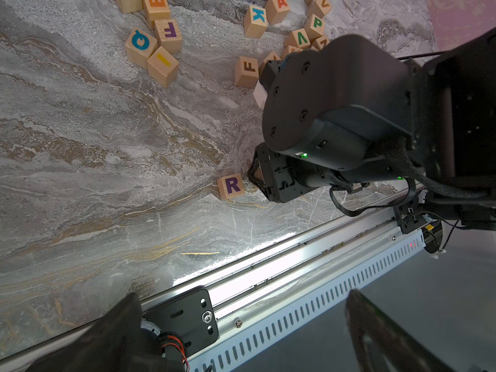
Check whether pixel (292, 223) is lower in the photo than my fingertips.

No.

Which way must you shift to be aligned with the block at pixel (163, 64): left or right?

Left!

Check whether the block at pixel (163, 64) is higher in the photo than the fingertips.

Yes.

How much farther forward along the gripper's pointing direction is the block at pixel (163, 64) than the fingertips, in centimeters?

Looks like 25 centimeters.

